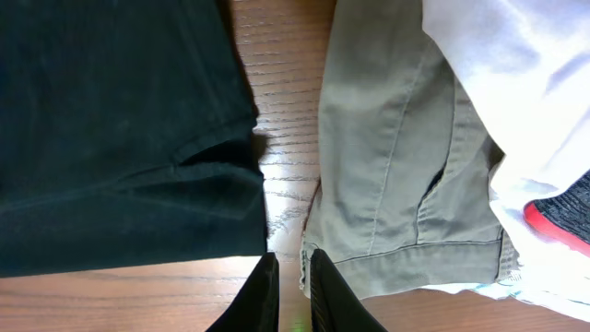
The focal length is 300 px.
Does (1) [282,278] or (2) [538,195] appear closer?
(2) [538,195]

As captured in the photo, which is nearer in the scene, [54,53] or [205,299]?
[54,53]

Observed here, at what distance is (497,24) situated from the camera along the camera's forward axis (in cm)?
11.7

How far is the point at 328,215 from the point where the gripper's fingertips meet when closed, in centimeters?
8.5

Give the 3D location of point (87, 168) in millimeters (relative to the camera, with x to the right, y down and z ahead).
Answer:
(-128, 2, 185)

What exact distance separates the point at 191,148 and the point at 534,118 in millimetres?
174

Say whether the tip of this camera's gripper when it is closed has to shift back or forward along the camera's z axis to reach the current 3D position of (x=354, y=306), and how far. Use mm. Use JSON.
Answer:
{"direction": "back", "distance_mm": 34}

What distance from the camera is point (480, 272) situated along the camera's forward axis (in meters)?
0.212

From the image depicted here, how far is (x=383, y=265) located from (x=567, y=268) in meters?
0.132

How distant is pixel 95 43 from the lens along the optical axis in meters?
0.152

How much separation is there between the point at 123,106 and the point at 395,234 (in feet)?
0.595

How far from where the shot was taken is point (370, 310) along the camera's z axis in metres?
0.252

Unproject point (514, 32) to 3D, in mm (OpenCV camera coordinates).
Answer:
(88, -52, 116)

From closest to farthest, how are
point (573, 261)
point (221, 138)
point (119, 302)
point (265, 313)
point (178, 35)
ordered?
point (265, 313) < point (178, 35) < point (221, 138) < point (573, 261) < point (119, 302)

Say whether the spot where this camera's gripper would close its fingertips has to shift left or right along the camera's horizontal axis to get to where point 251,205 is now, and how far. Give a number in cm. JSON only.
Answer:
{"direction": "left", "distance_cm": 2.7}

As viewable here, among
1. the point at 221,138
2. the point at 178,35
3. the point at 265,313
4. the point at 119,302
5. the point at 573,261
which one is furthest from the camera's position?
the point at 119,302

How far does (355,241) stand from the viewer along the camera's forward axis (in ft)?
0.614

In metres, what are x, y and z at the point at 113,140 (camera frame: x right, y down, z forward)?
(-0.106, -0.014, 0.177)

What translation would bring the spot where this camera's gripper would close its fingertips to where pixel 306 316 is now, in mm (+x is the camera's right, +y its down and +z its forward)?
(12, 94, 158)

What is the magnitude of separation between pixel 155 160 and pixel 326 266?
142 millimetres

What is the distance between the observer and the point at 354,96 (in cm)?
15.4

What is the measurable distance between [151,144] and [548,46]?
0.197 metres

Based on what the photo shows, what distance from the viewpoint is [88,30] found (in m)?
0.149

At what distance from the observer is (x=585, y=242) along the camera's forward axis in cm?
18.8

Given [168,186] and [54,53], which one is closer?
[54,53]

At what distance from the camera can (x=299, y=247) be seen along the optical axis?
0.712 feet

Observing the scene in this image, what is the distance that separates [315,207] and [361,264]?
0.176ft
